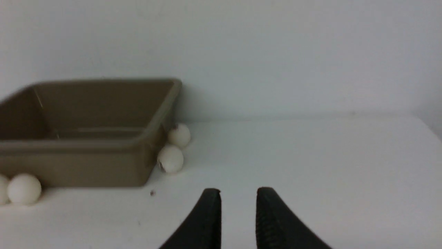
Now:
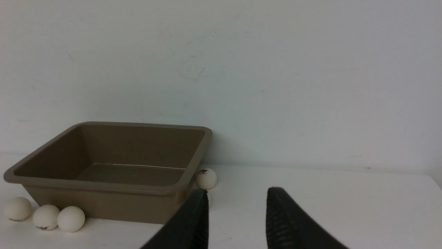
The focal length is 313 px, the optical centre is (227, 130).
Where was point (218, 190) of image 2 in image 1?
[192, 148]
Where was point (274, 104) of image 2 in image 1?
[249, 48]
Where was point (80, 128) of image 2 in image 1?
[32, 90]
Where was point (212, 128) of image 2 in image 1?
[182, 78]
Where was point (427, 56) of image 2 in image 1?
out of view
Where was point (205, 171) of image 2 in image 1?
[177, 126]
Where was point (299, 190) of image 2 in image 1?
[281, 140]
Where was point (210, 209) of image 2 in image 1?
[184, 169]
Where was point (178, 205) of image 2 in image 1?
[146, 163]
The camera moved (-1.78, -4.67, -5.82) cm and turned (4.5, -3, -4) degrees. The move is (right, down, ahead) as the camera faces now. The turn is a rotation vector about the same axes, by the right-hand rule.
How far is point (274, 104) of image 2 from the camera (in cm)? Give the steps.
In image 1: (249, 48)
Lens distortion: small
Without the rotation = (249, 48) rotated by (-4.5, 3, 4) degrees = (270, 76)
Parallax in y = 76 - 104 = -28 px
Pixels from centre = 76 - 130 = -54 px
Depth = (focal length · move down - pixels from centre · move ahead) / parallax = (313 · (-4.67) - (-54) · (-5.82)) / (-28) = (-1461.71 - 314.28) / (-28) = -1775.99 / (-28) = 63.4 cm
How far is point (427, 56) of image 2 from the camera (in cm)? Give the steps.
In image 1: out of view, so can't triangulate
Depth by eye ≈ 55.2 cm
